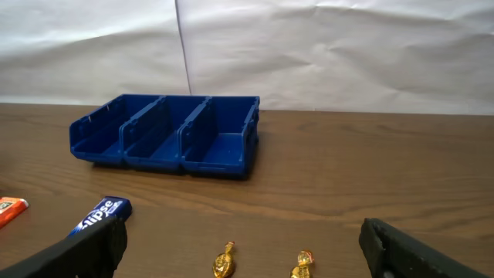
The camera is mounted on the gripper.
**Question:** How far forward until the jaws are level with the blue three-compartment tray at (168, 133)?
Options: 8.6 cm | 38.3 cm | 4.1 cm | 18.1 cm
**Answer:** 38.3 cm

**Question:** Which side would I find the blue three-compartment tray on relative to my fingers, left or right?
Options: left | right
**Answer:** left

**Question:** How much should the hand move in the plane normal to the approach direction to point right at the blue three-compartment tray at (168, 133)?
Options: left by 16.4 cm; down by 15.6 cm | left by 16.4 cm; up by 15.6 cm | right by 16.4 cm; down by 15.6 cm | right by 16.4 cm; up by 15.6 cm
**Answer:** left by 16.4 cm; down by 15.6 cm

